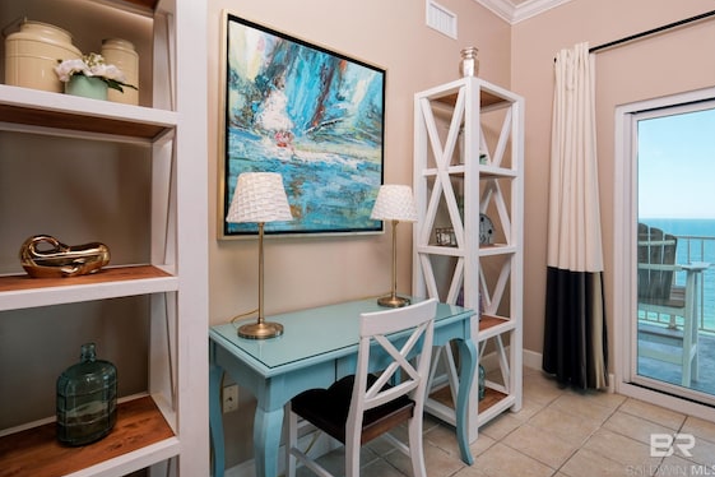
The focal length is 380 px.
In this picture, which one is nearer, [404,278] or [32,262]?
[32,262]

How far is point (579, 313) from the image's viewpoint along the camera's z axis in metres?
2.66

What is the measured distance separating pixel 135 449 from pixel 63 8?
1416 millimetres

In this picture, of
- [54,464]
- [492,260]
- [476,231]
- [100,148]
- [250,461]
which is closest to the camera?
[54,464]

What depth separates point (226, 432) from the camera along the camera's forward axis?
1.68 meters

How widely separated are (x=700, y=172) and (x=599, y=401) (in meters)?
1.62

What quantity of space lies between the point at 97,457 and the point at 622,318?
310 cm

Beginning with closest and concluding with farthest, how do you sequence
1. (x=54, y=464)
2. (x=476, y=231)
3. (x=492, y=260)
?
(x=54, y=464) → (x=476, y=231) → (x=492, y=260)

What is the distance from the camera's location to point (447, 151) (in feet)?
7.35

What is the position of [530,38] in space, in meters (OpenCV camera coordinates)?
(1.41, -1.63, 3.07)

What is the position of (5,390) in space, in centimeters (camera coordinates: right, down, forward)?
(-110, 48, 116)

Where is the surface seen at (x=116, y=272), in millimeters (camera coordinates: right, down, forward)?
(-770, 107, 1179)

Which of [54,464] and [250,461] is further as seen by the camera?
[250,461]

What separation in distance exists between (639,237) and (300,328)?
251 centimetres

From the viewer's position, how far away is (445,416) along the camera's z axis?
225 cm

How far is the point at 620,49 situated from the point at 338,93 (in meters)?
2.10

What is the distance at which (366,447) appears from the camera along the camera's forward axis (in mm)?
2058

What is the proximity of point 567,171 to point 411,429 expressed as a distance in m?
2.12

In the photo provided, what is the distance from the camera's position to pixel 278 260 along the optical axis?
1.80m

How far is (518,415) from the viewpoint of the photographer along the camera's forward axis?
2.42 metres

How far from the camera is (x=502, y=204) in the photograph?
2539 millimetres

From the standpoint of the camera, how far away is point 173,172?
1.12m
